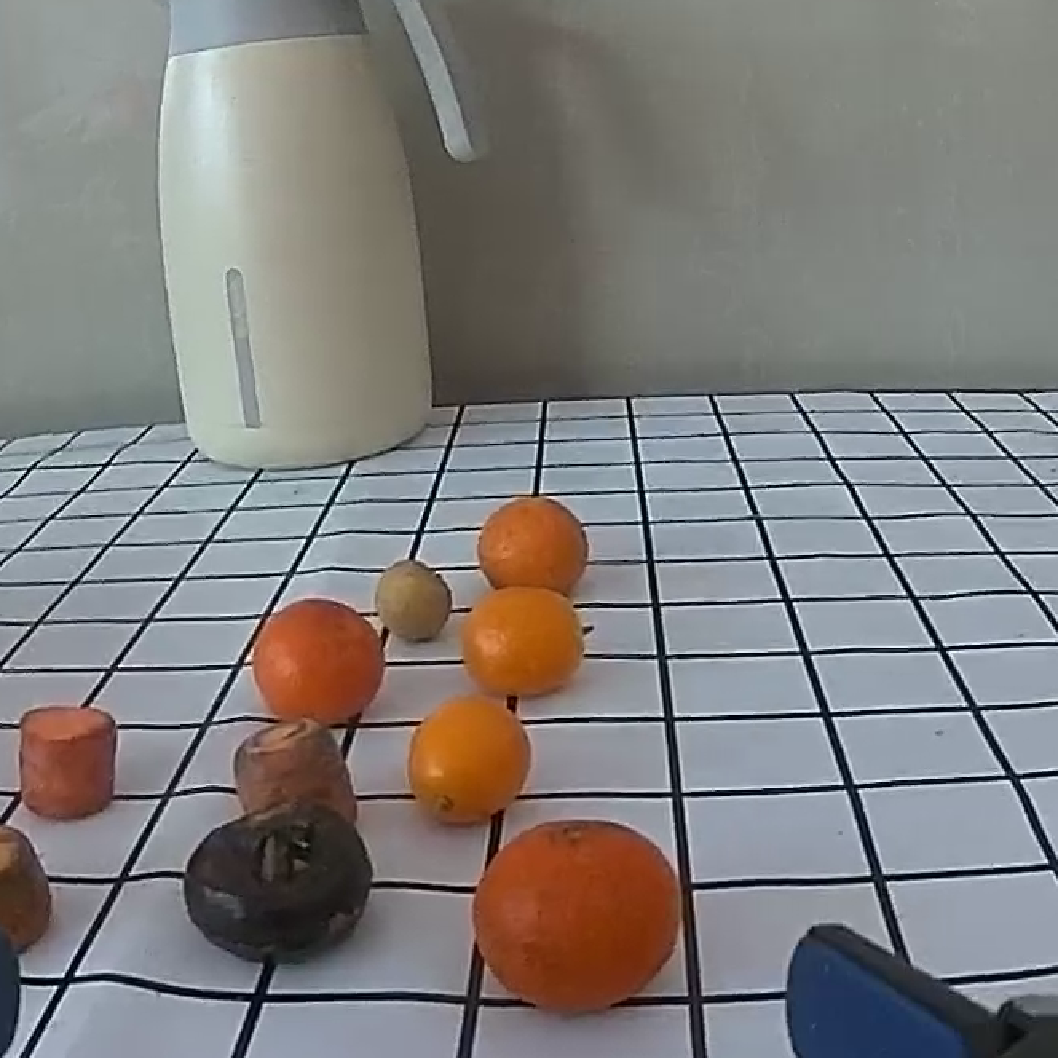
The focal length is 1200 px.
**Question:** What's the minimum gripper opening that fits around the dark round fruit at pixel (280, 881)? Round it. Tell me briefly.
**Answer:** That'd be about 4 centimetres.

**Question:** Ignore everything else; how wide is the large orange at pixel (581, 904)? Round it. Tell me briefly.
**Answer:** That'd be about 4 centimetres.

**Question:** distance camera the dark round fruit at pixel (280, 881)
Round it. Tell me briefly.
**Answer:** It's 26 centimetres away.

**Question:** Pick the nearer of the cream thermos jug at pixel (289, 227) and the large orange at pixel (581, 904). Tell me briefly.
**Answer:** The large orange is nearer the lens.

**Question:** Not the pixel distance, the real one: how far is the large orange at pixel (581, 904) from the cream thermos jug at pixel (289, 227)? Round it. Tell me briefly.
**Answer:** About 41 centimetres.

